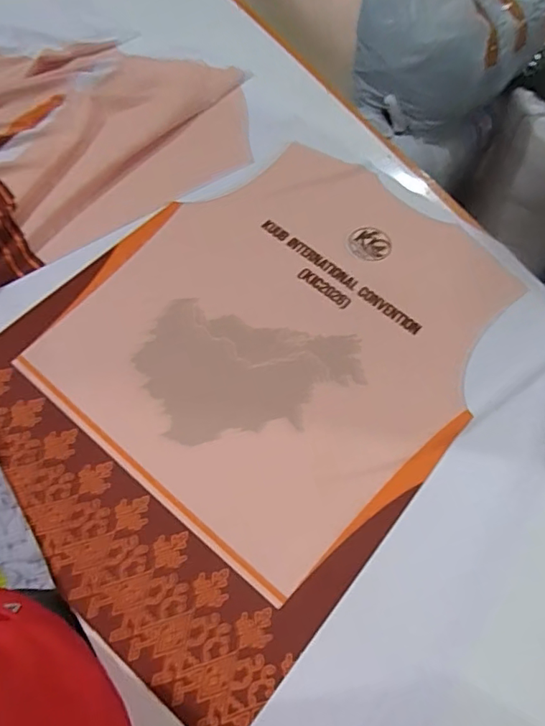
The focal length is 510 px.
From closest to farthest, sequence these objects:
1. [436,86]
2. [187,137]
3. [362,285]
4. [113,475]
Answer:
[113,475] → [362,285] → [187,137] → [436,86]

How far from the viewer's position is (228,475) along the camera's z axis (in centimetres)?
65.0

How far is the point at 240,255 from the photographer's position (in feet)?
2.612

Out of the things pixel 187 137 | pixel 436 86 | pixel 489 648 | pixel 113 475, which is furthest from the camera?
pixel 436 86

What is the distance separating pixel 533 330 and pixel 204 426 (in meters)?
0.489

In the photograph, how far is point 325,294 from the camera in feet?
2.521

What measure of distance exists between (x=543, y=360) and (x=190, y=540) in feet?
1.753

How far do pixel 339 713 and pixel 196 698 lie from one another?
0.510ft

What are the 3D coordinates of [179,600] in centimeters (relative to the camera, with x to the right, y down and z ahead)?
(-10.5, 27.2, 58.0)

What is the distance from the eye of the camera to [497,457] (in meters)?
0.650

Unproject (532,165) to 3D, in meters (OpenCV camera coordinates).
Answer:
(0.620, -0.469, 1.201)

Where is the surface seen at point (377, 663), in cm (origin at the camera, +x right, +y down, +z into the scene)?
(12.0, 34.3, 56.5)

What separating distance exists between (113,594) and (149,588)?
0.134ft

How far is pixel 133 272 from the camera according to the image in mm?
782

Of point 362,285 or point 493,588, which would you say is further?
point 362,285

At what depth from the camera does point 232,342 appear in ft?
2.418

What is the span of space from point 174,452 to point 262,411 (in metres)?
0.126

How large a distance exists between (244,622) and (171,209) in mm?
615

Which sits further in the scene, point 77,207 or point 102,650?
point 77,207

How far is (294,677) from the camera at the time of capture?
1.851ft

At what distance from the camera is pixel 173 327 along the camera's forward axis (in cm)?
74.2

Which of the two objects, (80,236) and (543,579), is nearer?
(543,579)

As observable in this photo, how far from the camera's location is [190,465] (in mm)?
653
